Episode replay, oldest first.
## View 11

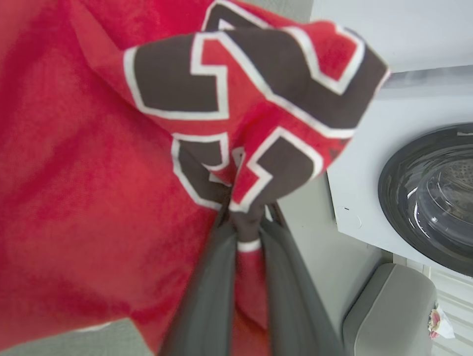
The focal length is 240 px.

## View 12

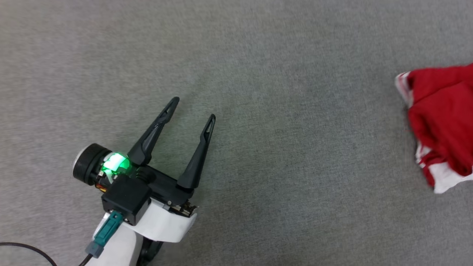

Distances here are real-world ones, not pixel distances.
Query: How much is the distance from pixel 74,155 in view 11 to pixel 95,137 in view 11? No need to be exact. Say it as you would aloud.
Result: One centimetre
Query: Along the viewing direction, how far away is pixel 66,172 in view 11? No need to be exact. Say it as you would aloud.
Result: Ten centimetres
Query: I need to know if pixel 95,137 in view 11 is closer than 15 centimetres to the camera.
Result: Yes
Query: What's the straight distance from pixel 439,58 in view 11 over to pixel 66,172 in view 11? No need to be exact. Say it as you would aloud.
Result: Sixty-one centimetres
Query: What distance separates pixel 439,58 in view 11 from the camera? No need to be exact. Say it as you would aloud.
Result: Forty-four centimetres
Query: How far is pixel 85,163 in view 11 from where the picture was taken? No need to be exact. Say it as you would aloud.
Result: Ten centimetres
